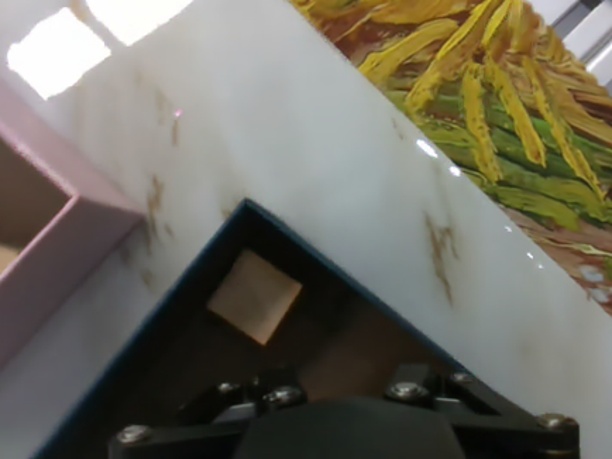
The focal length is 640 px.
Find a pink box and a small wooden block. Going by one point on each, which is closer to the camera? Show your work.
Pink box: at (3, 319), depth ≈ 26.0 cm
Small wooden block: at (254, 297), depth ≈ 28.9 cm
Depths: 26.0 < 28.9
Closer to the camera: pink box
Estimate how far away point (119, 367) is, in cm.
28.6
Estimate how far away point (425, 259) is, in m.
0.304
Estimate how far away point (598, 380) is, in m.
0.297
